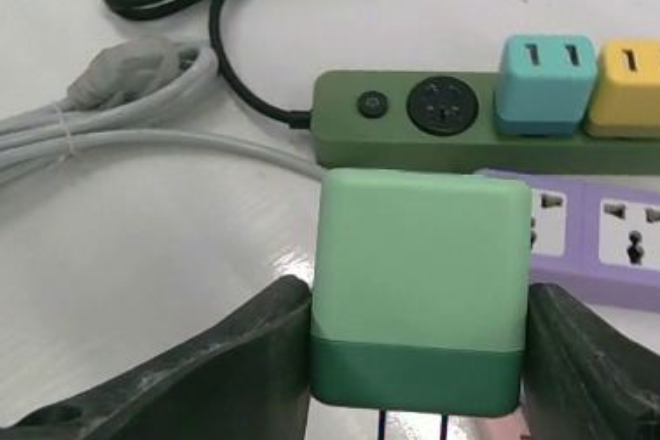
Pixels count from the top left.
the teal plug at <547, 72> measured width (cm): 4.3
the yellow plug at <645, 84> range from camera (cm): 29.9
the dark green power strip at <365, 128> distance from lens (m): 0.341
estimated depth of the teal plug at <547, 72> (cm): 29.9
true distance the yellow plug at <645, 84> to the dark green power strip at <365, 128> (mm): 133
